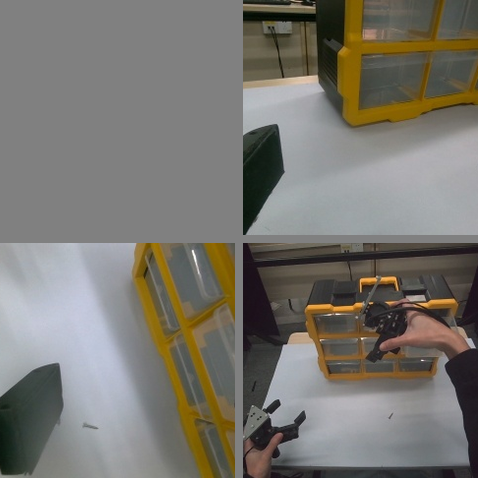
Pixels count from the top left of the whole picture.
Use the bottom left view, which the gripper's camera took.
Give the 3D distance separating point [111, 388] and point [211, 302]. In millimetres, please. 214
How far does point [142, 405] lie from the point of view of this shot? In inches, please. 13.8
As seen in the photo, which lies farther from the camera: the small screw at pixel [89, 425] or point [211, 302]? small screw at pixel [89, 425]
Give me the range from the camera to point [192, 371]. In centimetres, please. 26.2
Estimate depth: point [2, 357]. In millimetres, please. 345
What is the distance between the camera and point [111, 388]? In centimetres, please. 35.1
